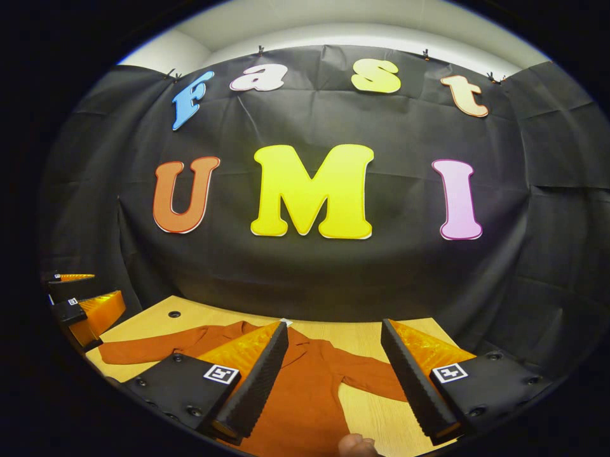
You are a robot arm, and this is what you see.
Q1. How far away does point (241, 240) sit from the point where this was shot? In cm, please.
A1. 62.2 cm

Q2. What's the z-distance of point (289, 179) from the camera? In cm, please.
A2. 58.6 cm

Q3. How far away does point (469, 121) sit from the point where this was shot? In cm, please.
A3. 48.4 cm

